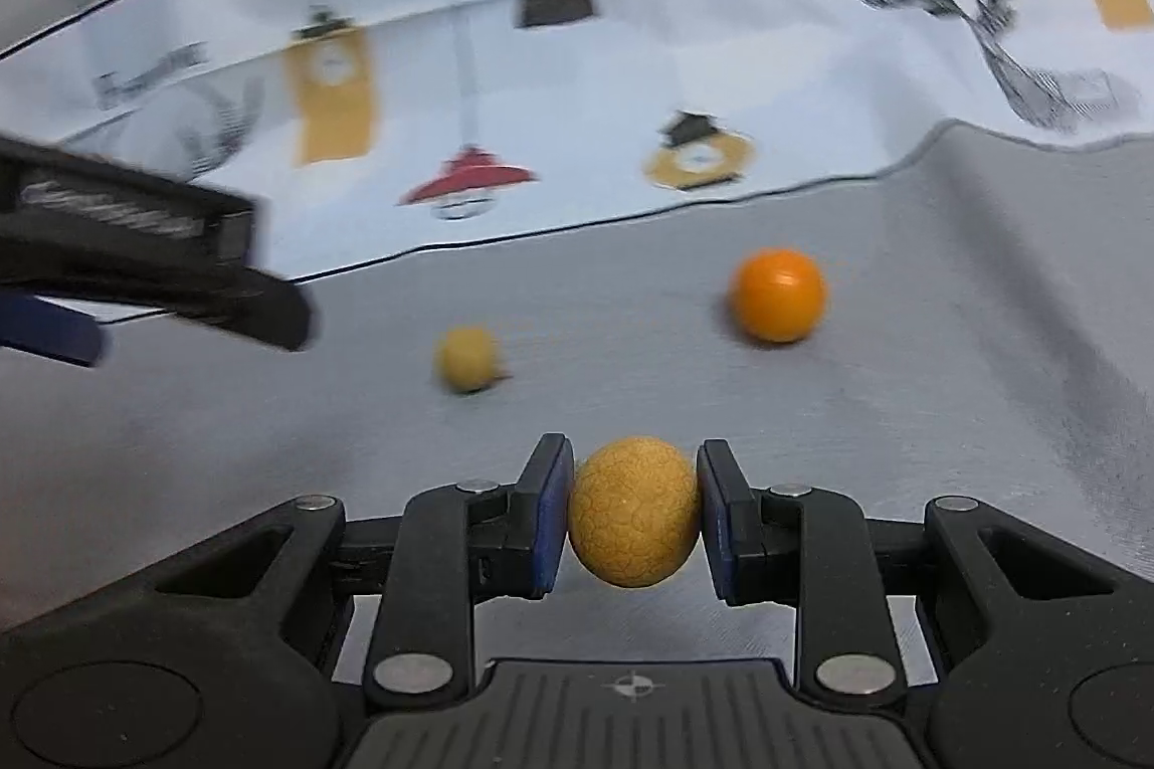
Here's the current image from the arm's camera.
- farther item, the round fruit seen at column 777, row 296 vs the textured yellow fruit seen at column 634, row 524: round fruit
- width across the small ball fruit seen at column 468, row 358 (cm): 3
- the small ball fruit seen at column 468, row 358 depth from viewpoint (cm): 30
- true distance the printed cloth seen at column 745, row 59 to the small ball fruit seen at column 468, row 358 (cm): 30
